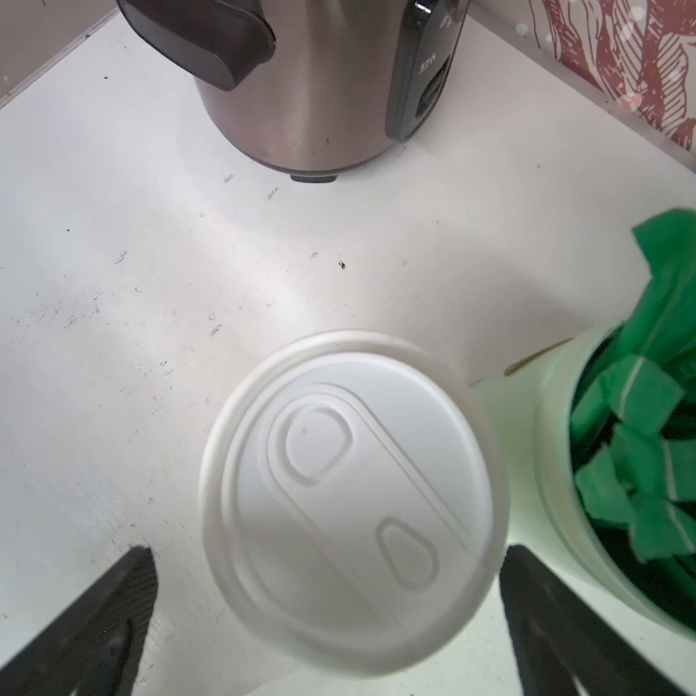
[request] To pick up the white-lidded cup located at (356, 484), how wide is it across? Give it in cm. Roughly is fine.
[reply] The white-lidded cup located at (356, 484) is approximately 8 centimeters in width.
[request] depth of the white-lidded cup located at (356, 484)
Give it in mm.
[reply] The white-lidded cup located at (356, 484) lies at roughly 103 millimeters from the camera.
